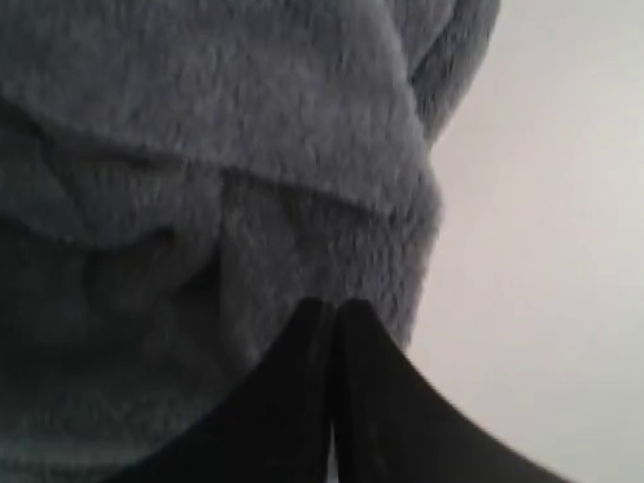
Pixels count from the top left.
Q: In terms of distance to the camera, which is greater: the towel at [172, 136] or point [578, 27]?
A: Point [578, 27]
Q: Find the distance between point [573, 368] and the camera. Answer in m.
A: 0.208 metres
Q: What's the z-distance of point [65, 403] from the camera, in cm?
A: 16.4 centimetres
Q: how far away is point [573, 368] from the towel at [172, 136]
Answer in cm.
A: 14.6 centimetres
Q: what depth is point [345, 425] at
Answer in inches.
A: 3.7 inches
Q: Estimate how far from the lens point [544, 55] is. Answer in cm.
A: 18.6 centimetres
